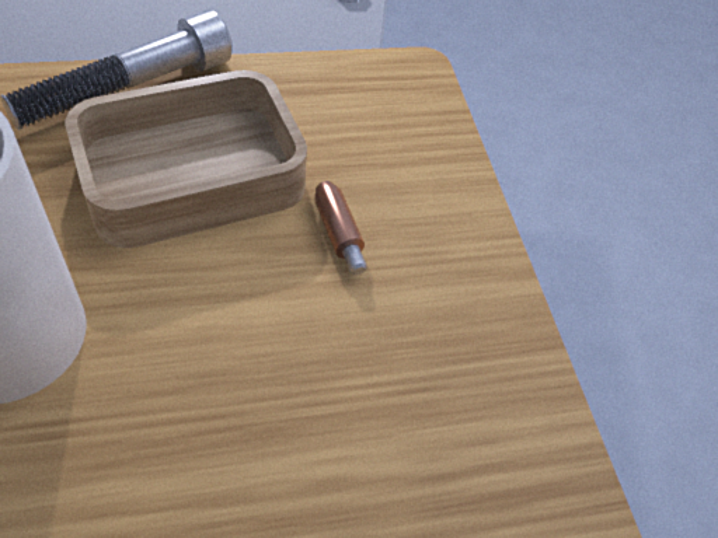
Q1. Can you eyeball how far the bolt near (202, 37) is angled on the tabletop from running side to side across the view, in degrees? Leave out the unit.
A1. 39

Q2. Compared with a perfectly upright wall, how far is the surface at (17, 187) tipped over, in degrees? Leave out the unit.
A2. 0

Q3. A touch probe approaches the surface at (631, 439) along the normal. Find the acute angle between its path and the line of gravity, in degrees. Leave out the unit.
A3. 0

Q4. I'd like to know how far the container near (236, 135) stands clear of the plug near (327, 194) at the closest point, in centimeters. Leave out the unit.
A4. 0.6

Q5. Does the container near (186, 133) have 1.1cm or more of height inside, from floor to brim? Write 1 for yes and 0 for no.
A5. 1

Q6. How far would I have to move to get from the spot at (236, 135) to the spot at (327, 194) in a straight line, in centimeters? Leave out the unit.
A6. 7.0

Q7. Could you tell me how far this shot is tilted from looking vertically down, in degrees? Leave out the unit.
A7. 37

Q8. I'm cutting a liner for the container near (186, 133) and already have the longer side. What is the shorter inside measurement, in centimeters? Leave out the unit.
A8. 6.8

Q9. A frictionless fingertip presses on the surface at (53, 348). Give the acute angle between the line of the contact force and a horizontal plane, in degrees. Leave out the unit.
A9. 0

